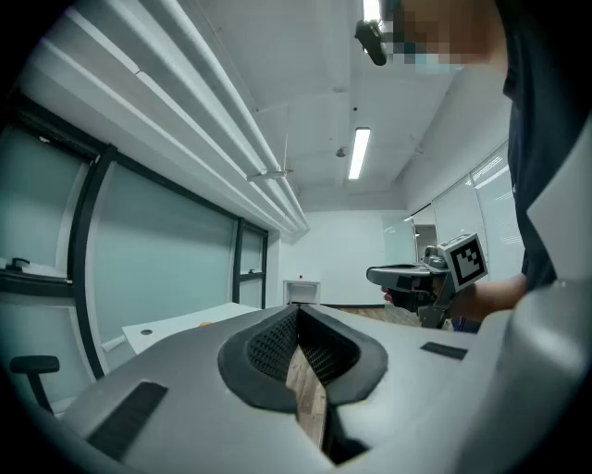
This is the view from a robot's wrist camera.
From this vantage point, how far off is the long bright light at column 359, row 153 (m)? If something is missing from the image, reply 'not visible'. Depth: 1.95 m.
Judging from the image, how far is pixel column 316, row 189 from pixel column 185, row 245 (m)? They're about 3.55 m apart.
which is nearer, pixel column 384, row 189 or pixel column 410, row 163 Pixel column 410, row 163 is closest.
